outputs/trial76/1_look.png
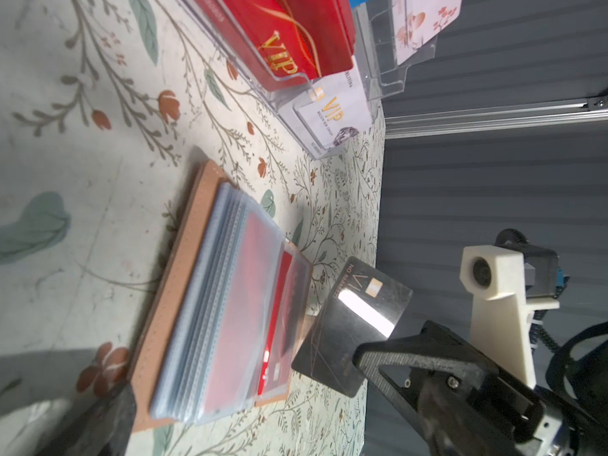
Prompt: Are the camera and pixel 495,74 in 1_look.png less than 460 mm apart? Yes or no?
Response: no

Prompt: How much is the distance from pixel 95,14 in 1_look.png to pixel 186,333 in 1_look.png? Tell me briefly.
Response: About 109 mm.

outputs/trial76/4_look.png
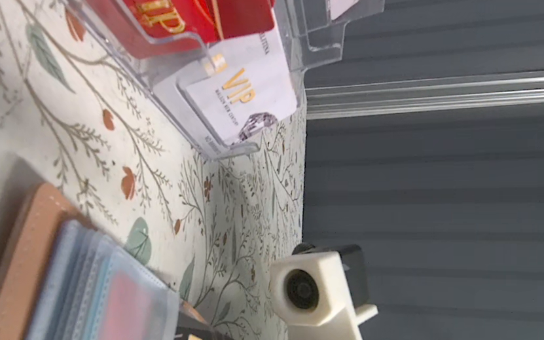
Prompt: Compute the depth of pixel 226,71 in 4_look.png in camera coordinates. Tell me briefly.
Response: Maybe 197 mm.

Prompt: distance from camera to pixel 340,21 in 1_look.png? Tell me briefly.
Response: Looks like 133 mm.

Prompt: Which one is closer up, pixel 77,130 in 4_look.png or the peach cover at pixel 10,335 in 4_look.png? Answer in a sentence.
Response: I'd say the peach cover at pixel 10,335 in 4_look.png.

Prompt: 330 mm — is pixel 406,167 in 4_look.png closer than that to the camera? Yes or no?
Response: no

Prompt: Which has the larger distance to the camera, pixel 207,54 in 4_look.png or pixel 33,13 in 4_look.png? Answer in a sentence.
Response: It would be pixel 207,54 in 4_look.png.

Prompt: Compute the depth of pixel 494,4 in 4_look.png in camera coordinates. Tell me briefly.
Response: Close to 665 mm.

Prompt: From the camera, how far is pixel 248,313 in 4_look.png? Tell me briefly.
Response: 356 mm, roughly.

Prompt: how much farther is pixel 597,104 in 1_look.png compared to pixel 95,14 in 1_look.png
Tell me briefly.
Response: 579 mm, approximately.

